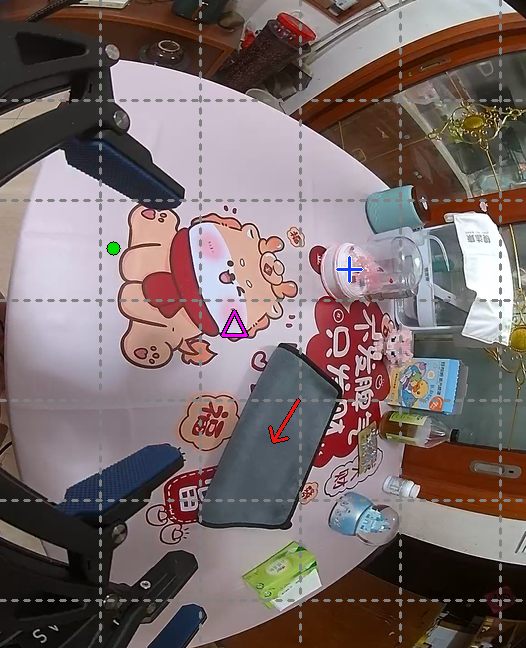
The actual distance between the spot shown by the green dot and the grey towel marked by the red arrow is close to 35.5 cm.
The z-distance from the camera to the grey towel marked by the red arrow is 41.5 cm.
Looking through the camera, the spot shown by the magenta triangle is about 39.2 cm away.
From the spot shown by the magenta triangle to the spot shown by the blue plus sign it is 22.6 cm.
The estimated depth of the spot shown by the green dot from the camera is 29.7 cm.
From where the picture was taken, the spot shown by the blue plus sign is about 47.0 cm away.
